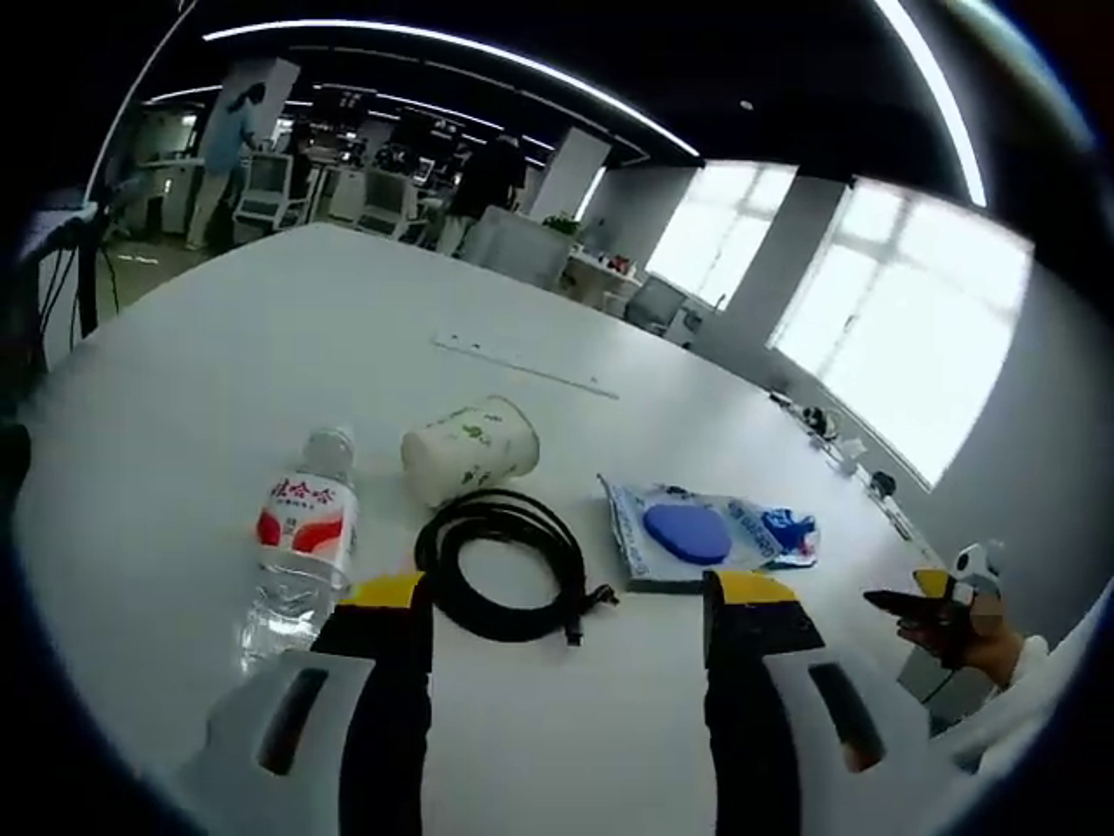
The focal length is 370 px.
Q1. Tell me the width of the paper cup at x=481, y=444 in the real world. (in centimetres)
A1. about 5.3 cm

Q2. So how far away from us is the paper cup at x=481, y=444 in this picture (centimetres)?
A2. about 23.9 cm

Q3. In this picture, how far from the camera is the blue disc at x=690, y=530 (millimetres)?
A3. about 328 mm

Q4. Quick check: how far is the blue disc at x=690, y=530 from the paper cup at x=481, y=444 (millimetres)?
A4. about 216 mm

